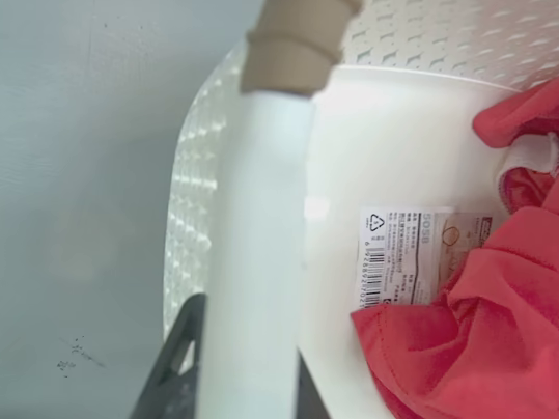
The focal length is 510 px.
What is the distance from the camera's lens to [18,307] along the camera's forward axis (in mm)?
355

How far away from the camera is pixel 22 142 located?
13.65 inches

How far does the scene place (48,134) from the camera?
1.162 ft

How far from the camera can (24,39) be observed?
0.340m

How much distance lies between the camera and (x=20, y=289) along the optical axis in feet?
1.164

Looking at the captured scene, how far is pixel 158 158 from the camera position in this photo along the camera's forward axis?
0.393 meters

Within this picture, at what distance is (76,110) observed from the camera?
36.1 cm

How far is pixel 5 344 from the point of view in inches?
13.87

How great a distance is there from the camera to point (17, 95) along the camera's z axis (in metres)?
0.342

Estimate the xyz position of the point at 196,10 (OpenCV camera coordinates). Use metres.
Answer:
(-0.060, -0.142, 0.386)
